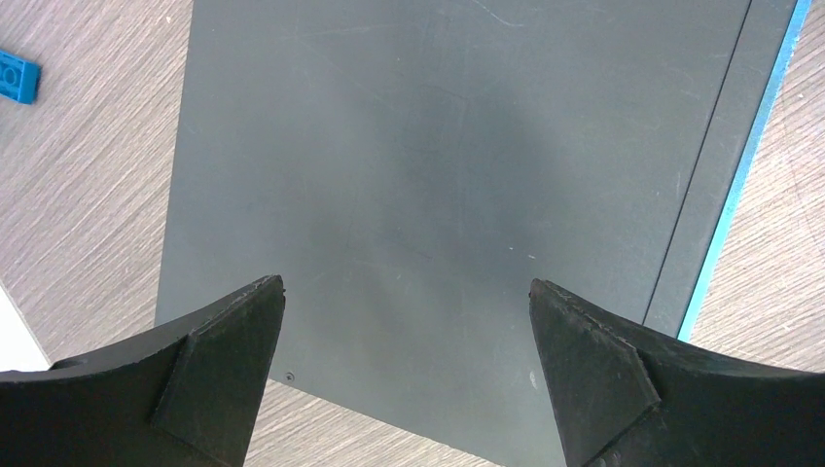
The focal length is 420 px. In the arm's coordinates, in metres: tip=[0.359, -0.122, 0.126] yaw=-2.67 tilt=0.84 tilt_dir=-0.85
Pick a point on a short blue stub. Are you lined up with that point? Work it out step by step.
Short blue stub: pixel (21, 89)
Where the gripper would land if it went straight down: (442, 263)
Error right in the image ≈ -0.332 m
Error up in the image ≈ 0.117 m
Image right, in the arm's axes = (cos(yaw), sin(yaw)) = (cos(-2.67), sin(-2.67)) = (-0.891, -0.454)
Image up, in the arm's axes = (-sin(yaw), cos(yaw)) = (0.454, -0.891)
Move = error right × image right + error up × image up = -0.332 × (-0.891, -0.454) + 0.117 × (0.454, -0.891) = (0.349, 0.046) m
Target = tip + move = (0.359, -0.122) + (0.349, 0.046) = (0.708, -0.076) m
Length of the move = √(0.349² + 0.046²) = 0.352 m
Lined up (within 0.02 m)? 0.352 ≥ 0.02, so no
